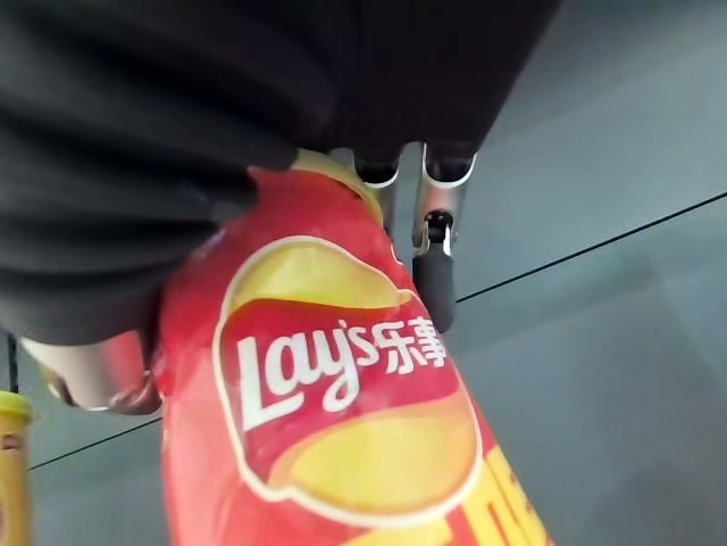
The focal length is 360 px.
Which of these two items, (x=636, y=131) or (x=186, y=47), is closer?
(x=186, y=47)

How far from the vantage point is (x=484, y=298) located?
27.0 cm

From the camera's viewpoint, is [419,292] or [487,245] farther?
[487,245]

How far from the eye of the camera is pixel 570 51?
296 millimetres

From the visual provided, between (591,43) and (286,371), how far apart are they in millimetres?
376

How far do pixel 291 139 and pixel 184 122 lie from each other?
2.1 cm

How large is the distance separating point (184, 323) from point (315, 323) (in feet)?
0.09

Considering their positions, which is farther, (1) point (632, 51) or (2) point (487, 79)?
(1) point (632, 51)

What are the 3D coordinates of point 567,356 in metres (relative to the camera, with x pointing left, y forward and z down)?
(-0.153, 0.249, 0.046)

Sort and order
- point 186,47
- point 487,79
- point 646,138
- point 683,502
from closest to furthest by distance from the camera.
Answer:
point 186,47 → point 487,79 → point 683,502 → point 646,138

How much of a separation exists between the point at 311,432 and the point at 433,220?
9.9cm

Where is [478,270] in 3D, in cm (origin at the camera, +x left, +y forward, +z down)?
(-10.2, 27.6, -1.6)

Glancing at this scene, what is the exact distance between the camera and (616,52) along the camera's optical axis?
0.28 metres

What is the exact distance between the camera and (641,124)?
26.8cm

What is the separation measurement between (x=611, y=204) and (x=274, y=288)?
28.9 cm

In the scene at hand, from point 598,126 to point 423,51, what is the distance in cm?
29.1

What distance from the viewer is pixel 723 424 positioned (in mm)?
220

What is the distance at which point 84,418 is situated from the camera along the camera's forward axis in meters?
0.33

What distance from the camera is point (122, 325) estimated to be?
0.07 m

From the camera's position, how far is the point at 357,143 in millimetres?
87

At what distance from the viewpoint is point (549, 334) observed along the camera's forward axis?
0.26 metres

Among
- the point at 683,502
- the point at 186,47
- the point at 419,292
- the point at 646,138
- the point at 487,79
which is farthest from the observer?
the point at 646,138

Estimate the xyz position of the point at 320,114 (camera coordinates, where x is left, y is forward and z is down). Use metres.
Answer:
(0.004, 0.063, -0.031)
